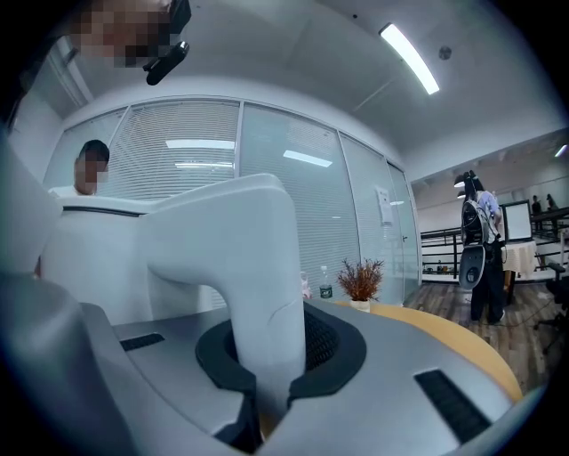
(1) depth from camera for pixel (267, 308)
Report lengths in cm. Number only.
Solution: 6.0
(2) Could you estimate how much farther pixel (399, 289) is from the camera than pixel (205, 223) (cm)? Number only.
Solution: 140.0
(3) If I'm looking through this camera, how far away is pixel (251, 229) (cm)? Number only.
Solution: 6.2
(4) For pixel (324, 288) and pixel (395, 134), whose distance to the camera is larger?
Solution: pixel (395, 134)
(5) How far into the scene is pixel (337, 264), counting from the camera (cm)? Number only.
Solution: 104.0
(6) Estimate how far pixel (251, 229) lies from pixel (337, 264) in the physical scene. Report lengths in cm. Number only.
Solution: 111.4
